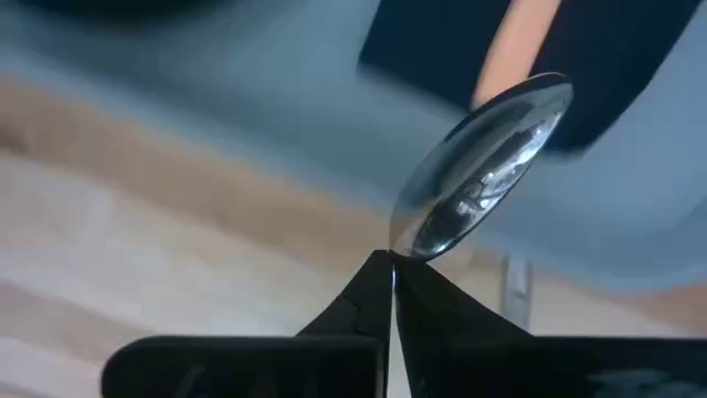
How far away from the viewer does the spot at (607,295) sit? Spell it out.
Twenty-one centimetres

How far away from the viewer does the spot at (372,302) sit? Spell it out.
Seven centimetres

How far away from the viewer does the spoon located at (481,166) sit? Spell it out.
Ten centimetres

